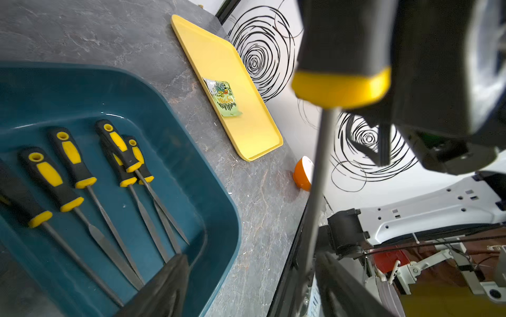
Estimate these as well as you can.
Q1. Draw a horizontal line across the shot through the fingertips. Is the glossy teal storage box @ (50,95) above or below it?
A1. above

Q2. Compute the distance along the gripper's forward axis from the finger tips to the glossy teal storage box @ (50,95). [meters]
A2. roughly 0.114 meters

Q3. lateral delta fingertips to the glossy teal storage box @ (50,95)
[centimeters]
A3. left: 19.1 centimeters

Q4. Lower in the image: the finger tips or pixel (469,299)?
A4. pixel (469,299)

